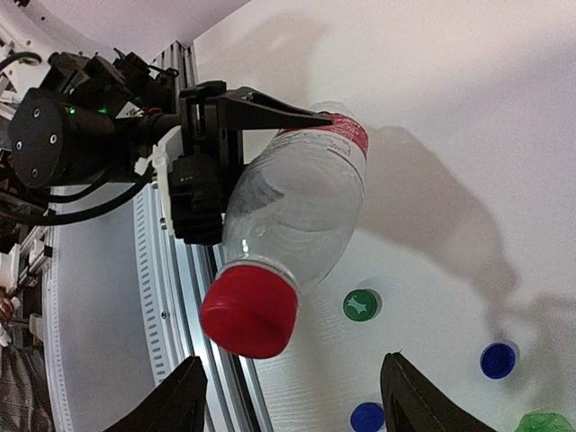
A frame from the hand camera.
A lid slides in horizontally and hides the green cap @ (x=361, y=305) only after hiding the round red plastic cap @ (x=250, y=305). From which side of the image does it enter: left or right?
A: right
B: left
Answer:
B: left
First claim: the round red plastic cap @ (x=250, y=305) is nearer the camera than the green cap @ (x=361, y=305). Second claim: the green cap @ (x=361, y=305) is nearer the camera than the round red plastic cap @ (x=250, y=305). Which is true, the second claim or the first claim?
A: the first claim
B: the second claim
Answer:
A: the first claim
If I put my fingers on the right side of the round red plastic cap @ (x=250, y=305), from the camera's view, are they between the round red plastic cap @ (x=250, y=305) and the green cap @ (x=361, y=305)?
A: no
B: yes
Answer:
B: yes
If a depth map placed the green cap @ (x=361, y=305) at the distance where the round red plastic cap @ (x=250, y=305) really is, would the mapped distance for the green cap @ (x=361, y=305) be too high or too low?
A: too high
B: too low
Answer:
B: too low
